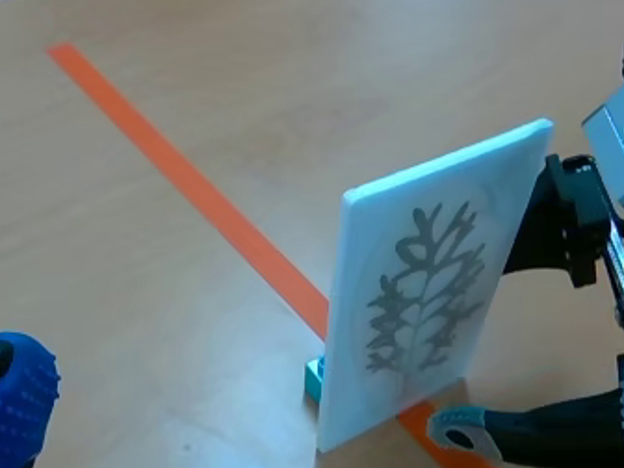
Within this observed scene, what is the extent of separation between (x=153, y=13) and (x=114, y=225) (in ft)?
0.813

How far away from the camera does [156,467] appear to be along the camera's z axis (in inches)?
12.51

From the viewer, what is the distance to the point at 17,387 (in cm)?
9.8

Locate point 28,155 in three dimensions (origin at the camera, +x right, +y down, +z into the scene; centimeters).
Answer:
(-18.2, -5.0, 47.1)

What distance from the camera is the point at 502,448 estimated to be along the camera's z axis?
0.862 feet

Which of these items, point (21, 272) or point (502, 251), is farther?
point (21, 272)

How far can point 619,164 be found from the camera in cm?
23.2

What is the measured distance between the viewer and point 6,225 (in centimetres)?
42.4

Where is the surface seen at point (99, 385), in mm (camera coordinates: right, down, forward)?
(-104, 74, 348)

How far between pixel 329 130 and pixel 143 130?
124 millimetres

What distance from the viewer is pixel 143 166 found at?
0.468 m

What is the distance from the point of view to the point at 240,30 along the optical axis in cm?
59.7

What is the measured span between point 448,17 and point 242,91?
202 millimetres

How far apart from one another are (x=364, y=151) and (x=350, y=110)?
46 mm

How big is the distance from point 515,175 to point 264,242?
0.187 m

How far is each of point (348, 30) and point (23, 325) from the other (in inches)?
14.19

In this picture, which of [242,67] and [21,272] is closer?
[21,272]

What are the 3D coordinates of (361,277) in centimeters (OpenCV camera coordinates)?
(1.7, 1.6, 25.7)

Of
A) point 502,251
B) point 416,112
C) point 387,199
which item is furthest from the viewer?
point 416,112

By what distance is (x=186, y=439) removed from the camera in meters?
0.329

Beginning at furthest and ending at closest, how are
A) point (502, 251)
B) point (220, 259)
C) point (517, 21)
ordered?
point (517, 21)
point (220, 259)
point (502, 251)

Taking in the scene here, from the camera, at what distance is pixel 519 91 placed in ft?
1.832

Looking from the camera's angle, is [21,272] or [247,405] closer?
[247,405]
